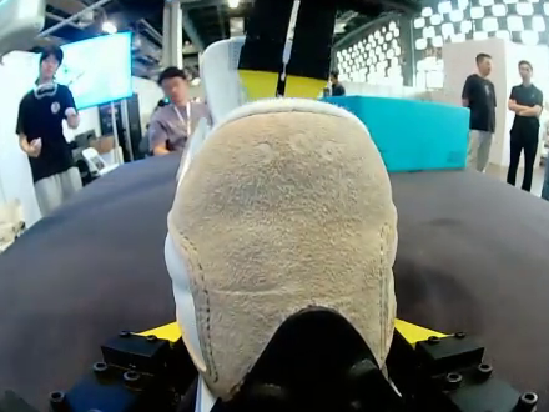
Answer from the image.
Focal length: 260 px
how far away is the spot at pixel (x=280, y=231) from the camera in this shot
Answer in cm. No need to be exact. Approximately 6 centimetres
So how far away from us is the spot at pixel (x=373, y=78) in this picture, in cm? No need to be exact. Approximately 593 centimetres
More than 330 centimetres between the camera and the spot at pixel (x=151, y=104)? Yep
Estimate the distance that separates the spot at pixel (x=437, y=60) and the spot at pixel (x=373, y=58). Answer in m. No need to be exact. Approximately 1.85 metres
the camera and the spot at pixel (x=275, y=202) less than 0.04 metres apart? Nope
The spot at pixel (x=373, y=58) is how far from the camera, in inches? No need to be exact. Approximately 226 inches
